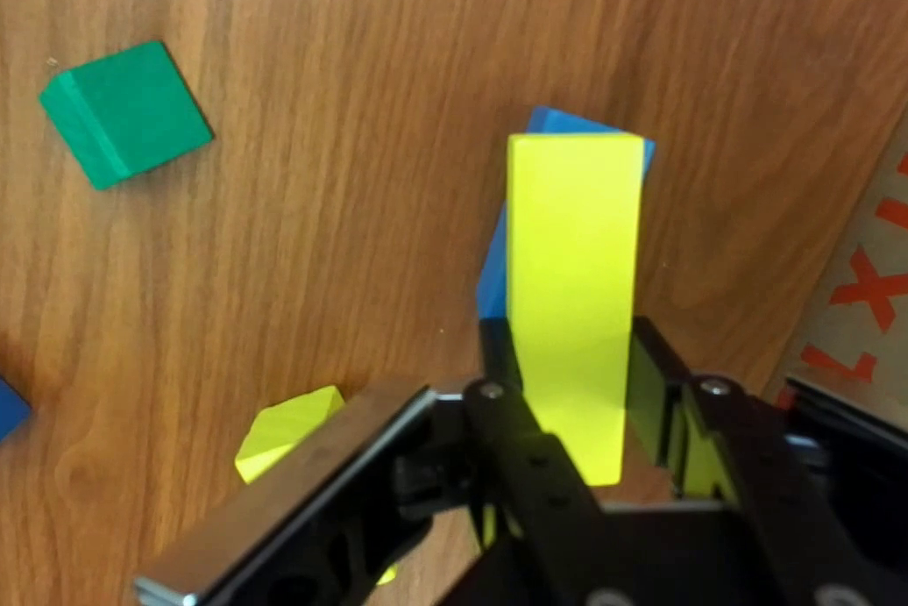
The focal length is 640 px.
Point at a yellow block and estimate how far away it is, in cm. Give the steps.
Position in the image: (575, 173)
Edges: (507, 304), (632, 310)
Size in pixels = √((632 − 507)² + (310 − 304)²) = 125 px
Actual size ≈ 3.1 cm
Distance = focal length × actual size / size in pixels = 640 × 3.1 / 125 = 15.9 cm
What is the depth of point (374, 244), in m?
0.199
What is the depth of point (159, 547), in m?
0.245
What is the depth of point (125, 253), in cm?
20.0
